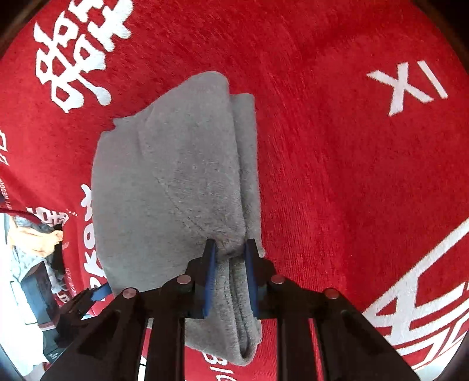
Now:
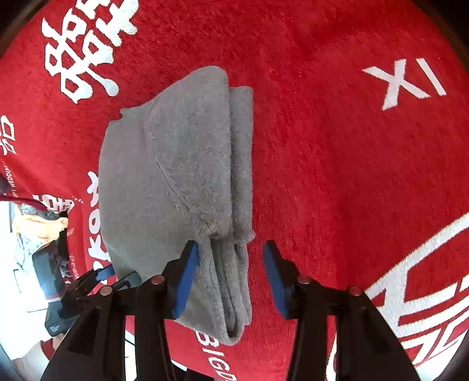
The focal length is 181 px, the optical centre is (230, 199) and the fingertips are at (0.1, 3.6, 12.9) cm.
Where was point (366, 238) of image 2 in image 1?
[375, 248]
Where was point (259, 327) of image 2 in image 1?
[271, 344]
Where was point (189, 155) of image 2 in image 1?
[193, 171]
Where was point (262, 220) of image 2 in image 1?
[271, 236]
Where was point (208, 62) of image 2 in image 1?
[205, 68]
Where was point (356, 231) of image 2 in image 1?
[366, 241]
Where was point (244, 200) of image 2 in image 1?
[253, 217]
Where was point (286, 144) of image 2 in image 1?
[292, 154]
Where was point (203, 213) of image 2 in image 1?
[217, 232]
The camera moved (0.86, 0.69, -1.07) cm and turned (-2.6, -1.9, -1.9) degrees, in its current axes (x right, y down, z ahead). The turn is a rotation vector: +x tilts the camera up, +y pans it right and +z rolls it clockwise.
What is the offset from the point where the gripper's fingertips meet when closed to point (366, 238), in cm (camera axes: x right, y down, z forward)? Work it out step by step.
Match in image 1: (375, 248)
Lens distortion: too large to triangulate
Depth by eye ≈ 11.9 cm
Right of the camera ≈ 11.5 cm
Down from the camera ≈ 3.4 cm
From the fingertips = (right, down, depth) − fingertips = (11.5, 3.4, 11.9) − (0.1, 3.6, 12.9) = (11.4, -0.2, -1.0) cm
Would closing now pinch that exact spot? no
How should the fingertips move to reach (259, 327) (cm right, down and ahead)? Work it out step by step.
Match in image 1: (271, 344)
Lens distortion: too large to triangulate
Depth by eye ≈ 14.6 cm
Right of the camera ≈ 2.9 cm
Down from the camera ≈ 12.9 cm
From the fingertips = (right, down, depth) − fingertips = (2.9, 12.9, 14.6) − (0.1, 3.6, 12.9) = (2.8, 9.3, 1.7) cm
Would closing now pinch that exact spot? no
